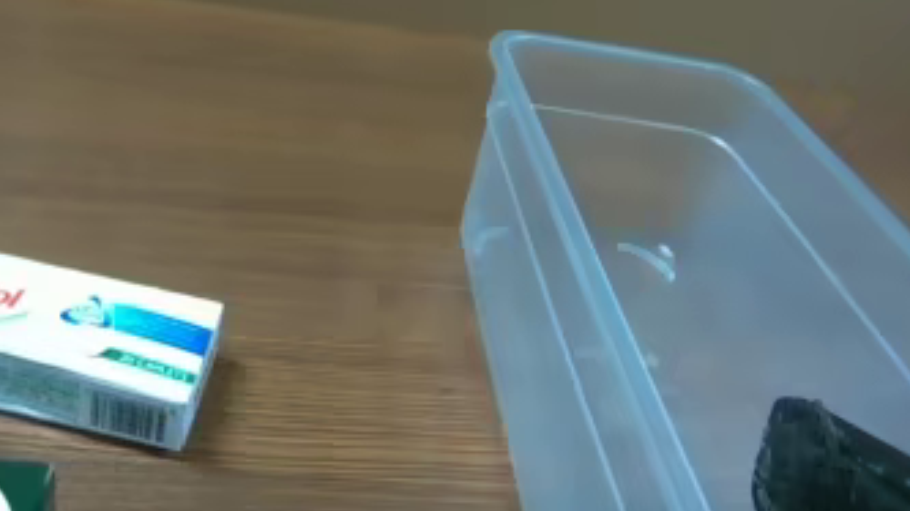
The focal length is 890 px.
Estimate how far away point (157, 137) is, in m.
0.453
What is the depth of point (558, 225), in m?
0.273
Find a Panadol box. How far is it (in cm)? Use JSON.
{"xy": [15, 334], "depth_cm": 28.8}
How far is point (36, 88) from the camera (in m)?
0.474
